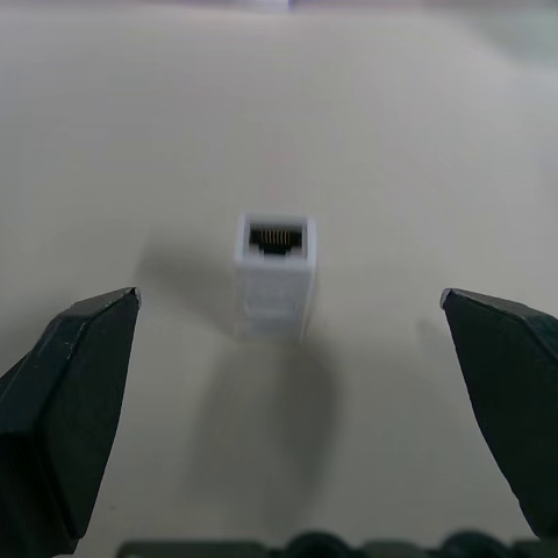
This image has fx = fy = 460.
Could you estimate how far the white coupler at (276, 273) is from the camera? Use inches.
About 5 in
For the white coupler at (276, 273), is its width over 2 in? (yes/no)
No
